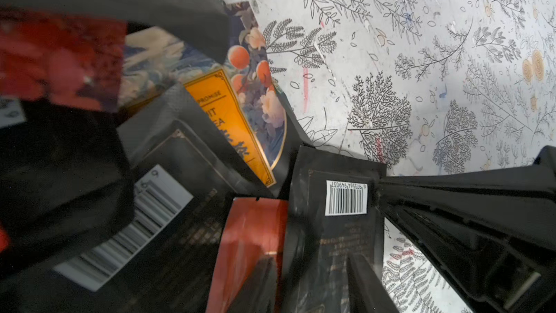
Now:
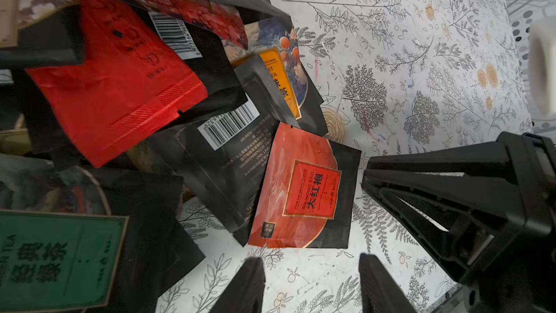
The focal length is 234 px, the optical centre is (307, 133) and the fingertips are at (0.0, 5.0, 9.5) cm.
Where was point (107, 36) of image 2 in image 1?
out of view
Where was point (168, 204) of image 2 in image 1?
out of view
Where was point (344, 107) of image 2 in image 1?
[351, 144]
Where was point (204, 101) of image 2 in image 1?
[36, 230]
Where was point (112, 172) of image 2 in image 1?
out of view
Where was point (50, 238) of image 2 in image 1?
out of view
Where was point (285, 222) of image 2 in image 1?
out of view
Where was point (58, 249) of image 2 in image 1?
out of view
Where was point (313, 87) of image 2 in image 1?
[294, 127]
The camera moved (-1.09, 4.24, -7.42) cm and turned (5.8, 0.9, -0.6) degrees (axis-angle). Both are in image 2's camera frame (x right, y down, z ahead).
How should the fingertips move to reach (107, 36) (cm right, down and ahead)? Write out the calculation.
In image 1: out of view, so can't triangulate
Estimated depth ≈ 10.4 cm
Right of the camera ≈ -8.9 cm
Down from the camera ≈ -4.1 cm
From the fingertips = (right, down, depth) - fingertips = (-8.9, -4.1, 10.4) - (0.0, 5.0, 9.5) = (-8.9, -9.1, 0.9) cm
Between the fingers? no
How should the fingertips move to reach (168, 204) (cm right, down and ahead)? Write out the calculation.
In image 1: out of view, so can't triangulate
Estimated depth ≈ 12.3 cm
Right of the camera ≈ -7.3 cm
Down from the camera ≈ 3.5 cm
From the fingertips = (right, down, depth) - fingertips = (-7.3, 3.5, 12.3) - (0.0, 5.0, 9.5) = (-7.3, -1.5, 2.8) cm
Between the fingers? no
